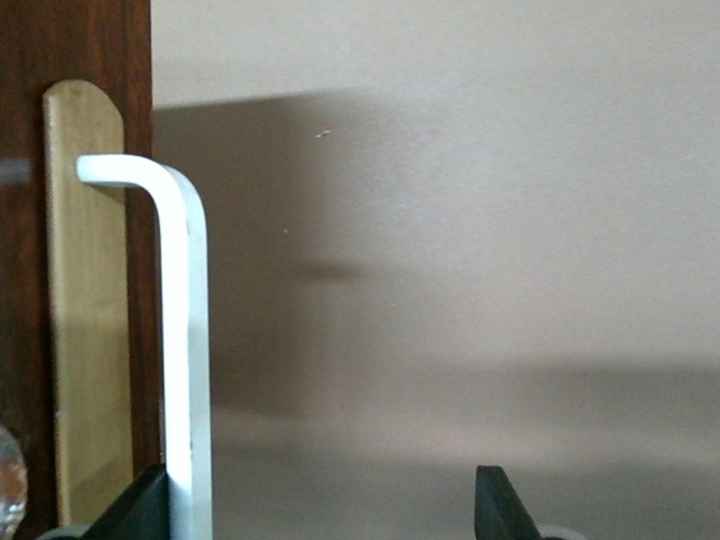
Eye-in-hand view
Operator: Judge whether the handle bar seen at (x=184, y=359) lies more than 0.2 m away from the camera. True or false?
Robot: False
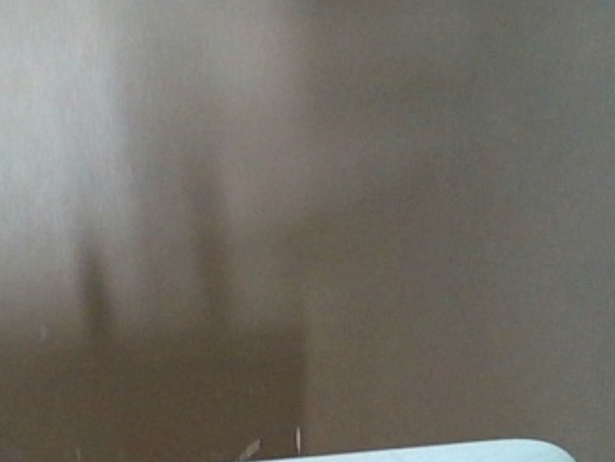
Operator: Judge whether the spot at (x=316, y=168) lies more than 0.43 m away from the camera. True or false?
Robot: False
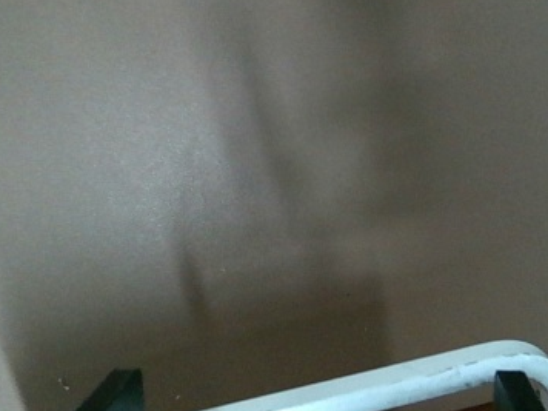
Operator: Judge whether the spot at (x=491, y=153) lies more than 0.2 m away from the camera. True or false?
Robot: True
